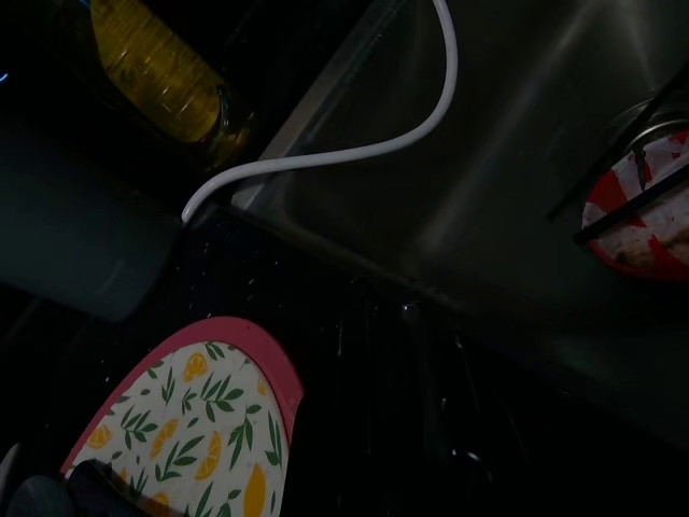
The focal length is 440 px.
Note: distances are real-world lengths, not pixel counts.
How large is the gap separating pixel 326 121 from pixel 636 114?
291 mm

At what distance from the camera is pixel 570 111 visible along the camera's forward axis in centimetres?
43.7

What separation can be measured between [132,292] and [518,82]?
17.08 inches

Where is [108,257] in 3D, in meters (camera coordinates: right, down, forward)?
(-0.172, 0.003, 0.303)

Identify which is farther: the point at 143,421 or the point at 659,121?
the point at 659,121

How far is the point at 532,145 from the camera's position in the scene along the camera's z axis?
43.9 cm

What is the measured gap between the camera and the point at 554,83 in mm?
461

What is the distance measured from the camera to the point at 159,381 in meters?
0.220

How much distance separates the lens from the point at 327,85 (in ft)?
1.200

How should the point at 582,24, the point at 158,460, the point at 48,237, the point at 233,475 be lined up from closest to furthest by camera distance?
the point at 233,475 → the point at 158,460 → the point at 48,237 → the point at 582,24

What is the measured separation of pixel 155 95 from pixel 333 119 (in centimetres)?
14.9

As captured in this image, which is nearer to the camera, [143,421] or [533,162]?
[143,421]

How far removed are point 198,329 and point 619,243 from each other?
11.12 inches

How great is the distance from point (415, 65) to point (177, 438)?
0.360 meters

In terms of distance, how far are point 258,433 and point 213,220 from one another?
21.4 cm

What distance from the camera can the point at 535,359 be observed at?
133 mm

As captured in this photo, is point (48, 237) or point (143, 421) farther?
point (48, 237)

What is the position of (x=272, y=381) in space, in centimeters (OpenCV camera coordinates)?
(-2.9, 4.8, 16.1)

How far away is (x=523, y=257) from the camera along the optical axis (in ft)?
1.260

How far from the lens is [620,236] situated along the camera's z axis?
0.298 meters

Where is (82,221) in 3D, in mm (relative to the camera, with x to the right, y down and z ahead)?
(-183, -23, 290)

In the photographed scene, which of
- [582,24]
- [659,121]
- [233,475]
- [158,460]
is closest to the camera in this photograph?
[233,475]

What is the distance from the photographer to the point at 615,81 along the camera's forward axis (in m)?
0.427
